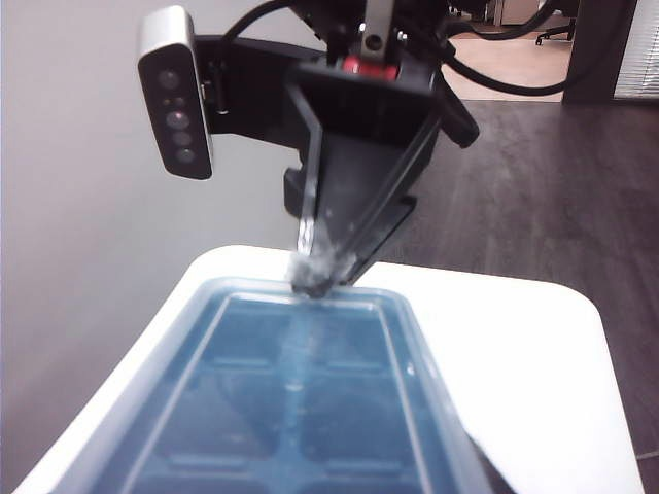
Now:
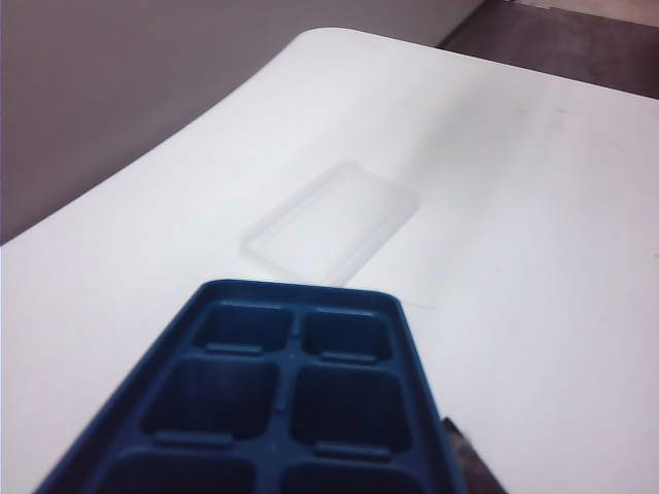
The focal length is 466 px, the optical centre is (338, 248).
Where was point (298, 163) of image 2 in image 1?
hidden
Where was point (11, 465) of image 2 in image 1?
out of view
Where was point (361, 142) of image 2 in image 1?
hidden
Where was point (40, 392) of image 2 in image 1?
out of view
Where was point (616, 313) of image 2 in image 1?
out of view
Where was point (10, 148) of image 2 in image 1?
out of view
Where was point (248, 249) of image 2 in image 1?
out of view
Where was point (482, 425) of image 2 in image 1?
out of view
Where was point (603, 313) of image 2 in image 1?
out of view
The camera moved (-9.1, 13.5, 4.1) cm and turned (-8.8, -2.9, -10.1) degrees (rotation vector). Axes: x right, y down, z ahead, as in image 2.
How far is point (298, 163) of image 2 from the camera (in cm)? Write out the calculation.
Same point in image 1: hidden, so can't triangulate
Depth ≈ 35.8 cm
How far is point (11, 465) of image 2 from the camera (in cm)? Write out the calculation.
Same point in image 1: out of view, so can't triangulate
Depth ≈ 18.0 cm
